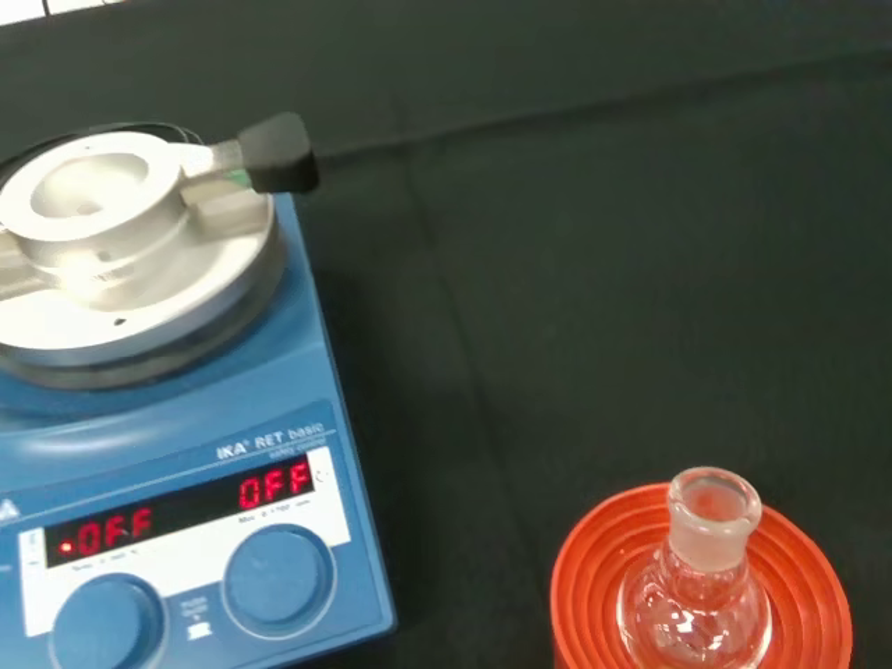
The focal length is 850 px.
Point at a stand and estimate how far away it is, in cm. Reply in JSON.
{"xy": [803, 594], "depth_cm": 28.8}
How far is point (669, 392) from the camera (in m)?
0.409
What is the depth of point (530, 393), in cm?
41.6
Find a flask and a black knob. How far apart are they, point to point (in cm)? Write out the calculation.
Flask: pixel (698, 580), depth ≈ 26.4 cm
Black knob: pixel (278, 151), depth ≈ 37.4 cm
Difference across the image ≈ 21.8 cm
Depth difference = 37.4 − 26.4 = 11.0 cm
Straight-line distance = √(difference across the image² + depth difference²) = √(21.8² + 11.0²) = 24.4 cm
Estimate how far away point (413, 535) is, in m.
0.364
